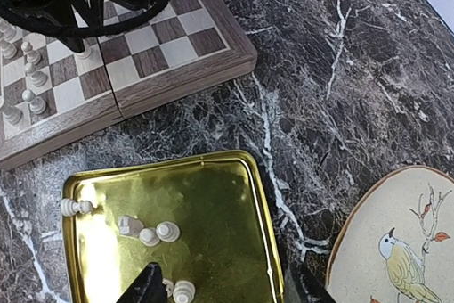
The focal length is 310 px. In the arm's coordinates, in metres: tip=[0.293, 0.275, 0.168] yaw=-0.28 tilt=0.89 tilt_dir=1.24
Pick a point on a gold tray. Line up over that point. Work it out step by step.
Gold tray: pixel (209, 192)
Where the gripper would land: (212, 265)
Gap right in the image ≈ -0.004 m
Gap up in the image ≈ 0.063 m
Image right, in the arm's axes = (cos(yaw), sin(yaw)) = (cos(-0.28), sin(-0.28)) = (0.961, -0.276)
Image up, in the arm's axes = (-sin(yaw), cos(yaw)) = (0.276, 0.961)
Move = gap right × image right + gap up × image up = -0.004 × (0.961, -0.276) + 0.063 × (0.276, 0.961) = (0.014, 0.062) m
Goal = tip + move = (0.293, 0.275) + (0.014, 0.062) = (0.307, 0.337) m
Length of the move = √(0.014² + 0.062²) = 0.064 m
Lined up already (within 0.02 m)? 0.064 ≥ 0.02, so no
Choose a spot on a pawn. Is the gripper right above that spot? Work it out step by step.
Pawn: pixel (37, 105)
Where the gripper would land: (212, 265)
Gap right in the image ≈ -0.168 m
Gap up in the image ≈ 0.128 m
Image right, in the arm's axes = (cos(yaw), sin(yaw)) = (cos(-0.28), sin(-0.28)) = (0.961, -0.276)
Image up, in the arm's axes = (-sin(yaw), cos(yaw)) = (0.276, 0.961)
Move = gap right × image right + gap up × image up = -0.168 × (0.961, -0.276) + 0.128 × (0.276, 0.961) = (-0.126, 0.169) m
Goal = tip + move = (0.293, 0.275) + (-0.126, 0.169) = (0.167, 0.444) m
Length of the move = √((-0.126)² + 0.169²) = 0.211 m
Lined up (within 0.02 m)? 0.211 ≥ 0.02, so no
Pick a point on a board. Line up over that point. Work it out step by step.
Board: pixel (193, 47)
Where the gripper would land: (212, 265)
Gap right in the image ≈ -0.023 m
Gap up in the image ≈ 0.199 m
Image right, in the arm's axes = (cos(yaw), sin(yaw)) = (cos(-0.28), sin(-0.28)) = (0.961, -0.276)
Image up, in the arm's axes = (-sin(yaw), cos(yaw)) = (0.276, 0.961)
Move = gap right × image right + gap up × image up = -0.023 × (0.961, -0.276) + 0.199 × (0.276, 0.961) = (0.033, 0.198) m
Goal = tip + move = (0.293, 0.275) + (0.033, 0.198) = (0.326, 0.473) m
Length of the move = √(0.033² + 0.198²) = 0.201 m
Lined up already (within 0.02 m)? 0.201 ≥ 0.02, so no
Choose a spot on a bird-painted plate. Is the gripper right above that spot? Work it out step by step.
Bird-painted plate: pixel (409, 268)
Where the gripper would land: (212, 265)
Gap right in the image ≈ 0.181 m
Gap up in the image ≈ -0.019 m
Image right, in the arm's axes = (cos(yaw), sin(yaw)) = (cos(-0.28), sin(-0.28)) = (0.961, -0.276)
Image up, in the arm's axes = (-sin(yaw), cos(yaw)) = (0.276, 0.961)
Move = gap right × image right + gap up × image up = 0.181 × (0.961, -0.276) + (-0.019) × (0.276, 0.961) = (0.169, -0.068) m
Goal = tip + move = (0.293, 0.275) + (0.169, -0.068) = (0.462, 0.207) m
Length of the move = √(0.169² + (-0.068)²) = 0.182 m
Lined up (within 0.02 m)? 0.182 ≥ 0.02, so no
